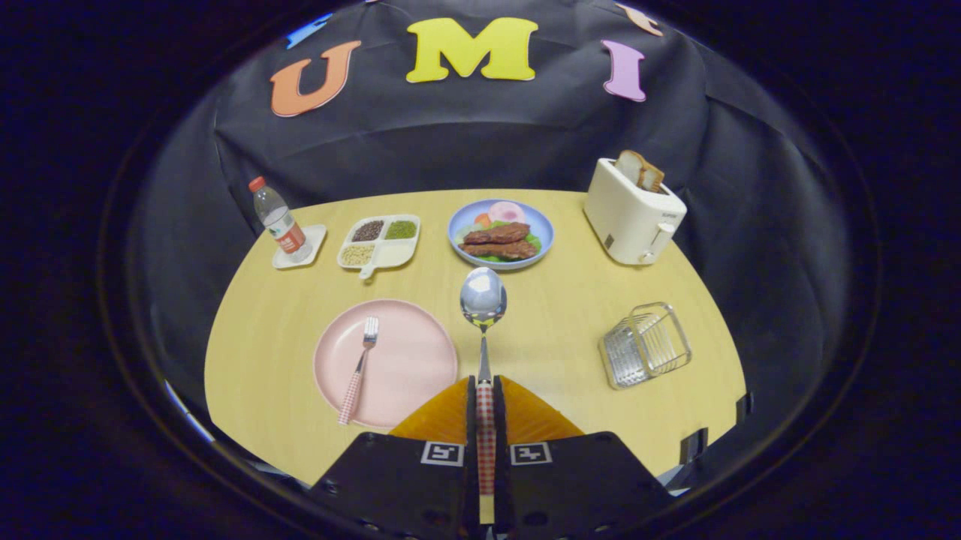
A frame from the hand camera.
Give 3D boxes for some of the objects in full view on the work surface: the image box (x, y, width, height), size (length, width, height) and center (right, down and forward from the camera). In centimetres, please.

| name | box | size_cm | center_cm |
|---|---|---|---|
| white divided dish | [337, 214, 83, 66] | [16.8, 14.6, 2.0] | [-20.1, -4.2, 44.0] |

